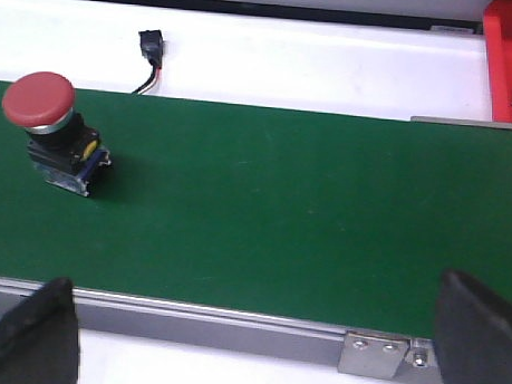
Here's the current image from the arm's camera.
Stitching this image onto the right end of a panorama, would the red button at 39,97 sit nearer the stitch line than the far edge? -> yes
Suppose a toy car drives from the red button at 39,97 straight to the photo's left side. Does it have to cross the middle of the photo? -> no
